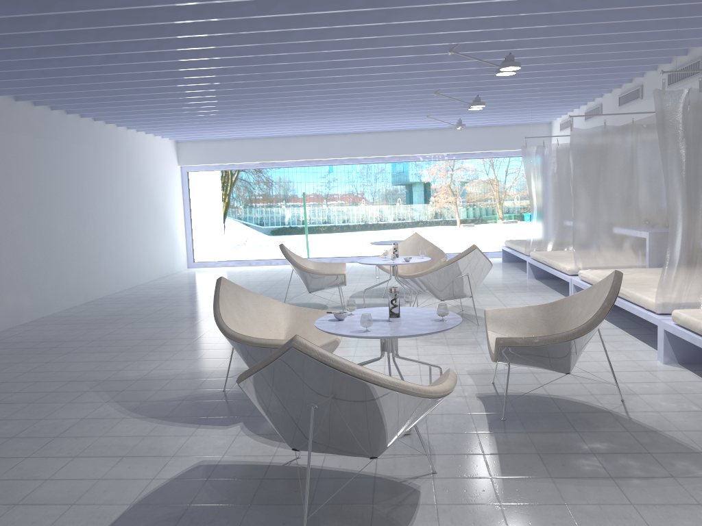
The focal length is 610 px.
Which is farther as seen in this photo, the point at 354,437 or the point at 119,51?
the point at 119,51

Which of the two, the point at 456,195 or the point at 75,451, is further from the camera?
the point at 456,195

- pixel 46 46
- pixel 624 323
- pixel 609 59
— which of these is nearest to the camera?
pixel 46 46

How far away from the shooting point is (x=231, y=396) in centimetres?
386

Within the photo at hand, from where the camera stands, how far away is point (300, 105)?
25.9ft

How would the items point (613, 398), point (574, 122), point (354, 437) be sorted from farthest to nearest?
point (574, 122) → point (613, 398) → point (354, 437)

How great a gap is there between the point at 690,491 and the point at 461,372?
186 centimetres

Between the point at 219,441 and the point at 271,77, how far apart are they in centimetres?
411

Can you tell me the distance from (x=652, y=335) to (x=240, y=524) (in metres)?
3.96

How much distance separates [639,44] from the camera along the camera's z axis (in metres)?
5.51

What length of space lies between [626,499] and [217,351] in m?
3.47

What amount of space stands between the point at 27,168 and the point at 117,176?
223cm

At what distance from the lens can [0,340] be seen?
5.87 m

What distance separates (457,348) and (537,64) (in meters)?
3.02

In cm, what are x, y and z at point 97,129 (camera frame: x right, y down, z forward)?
(-357, -188, 856)

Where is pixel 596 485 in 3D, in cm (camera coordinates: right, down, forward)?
(101, 92, 250)

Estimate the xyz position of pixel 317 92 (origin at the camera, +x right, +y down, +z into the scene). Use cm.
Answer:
(-39, -202, 716)

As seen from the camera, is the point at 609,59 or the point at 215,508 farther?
the point at 609,59

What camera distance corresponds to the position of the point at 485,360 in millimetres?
4458

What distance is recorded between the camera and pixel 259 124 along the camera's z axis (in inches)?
382

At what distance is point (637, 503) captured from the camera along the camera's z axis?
7.70 ft

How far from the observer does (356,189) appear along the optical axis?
43.4 feet

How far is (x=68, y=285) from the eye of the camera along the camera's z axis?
7.71 metres
